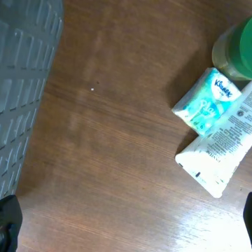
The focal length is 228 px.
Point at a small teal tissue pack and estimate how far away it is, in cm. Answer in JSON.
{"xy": [211, 103], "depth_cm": 27.8}
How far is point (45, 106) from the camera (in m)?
0.314
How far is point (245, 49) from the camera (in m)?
0.218
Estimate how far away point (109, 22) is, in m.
0.295
